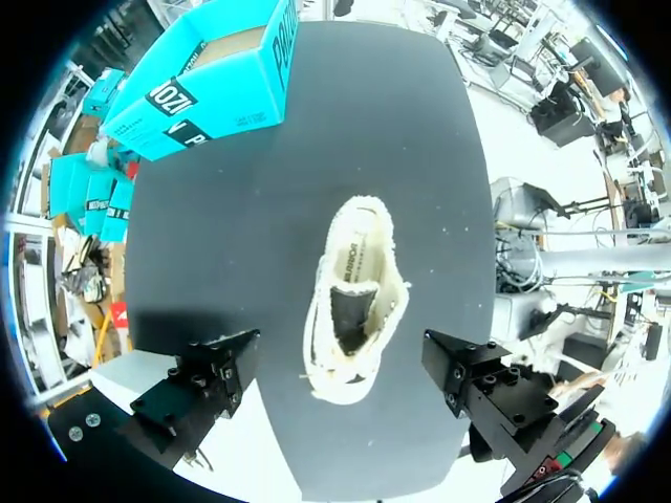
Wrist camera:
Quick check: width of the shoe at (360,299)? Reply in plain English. The shoe at (360,299) has a width of 8.5 centimetres.
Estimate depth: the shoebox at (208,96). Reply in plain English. From the lens, the shoebox at (208,96) is about 18.6 centimetres away.
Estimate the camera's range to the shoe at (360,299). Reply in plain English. Along the camera's viewing axis, the shoe at (360,299) is 21.2 centimetres out.
